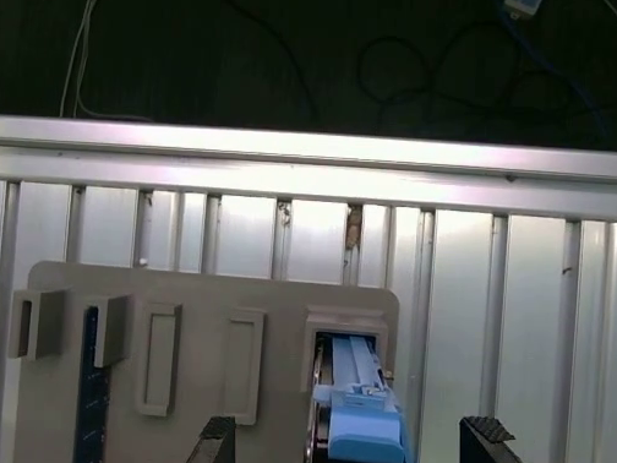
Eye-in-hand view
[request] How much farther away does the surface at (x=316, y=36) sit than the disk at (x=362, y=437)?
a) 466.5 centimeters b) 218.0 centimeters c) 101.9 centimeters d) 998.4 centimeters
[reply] c) 101.9 centimeters
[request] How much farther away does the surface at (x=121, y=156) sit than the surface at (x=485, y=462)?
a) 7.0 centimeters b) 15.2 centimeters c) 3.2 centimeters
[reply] b) 15.2 centimeters
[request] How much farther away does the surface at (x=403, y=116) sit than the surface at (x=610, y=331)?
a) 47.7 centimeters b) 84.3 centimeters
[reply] b) 84.3 centimeters
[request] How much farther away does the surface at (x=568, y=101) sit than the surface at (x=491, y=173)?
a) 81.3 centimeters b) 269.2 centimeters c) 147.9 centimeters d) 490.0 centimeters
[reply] a) 81.3 centimeters
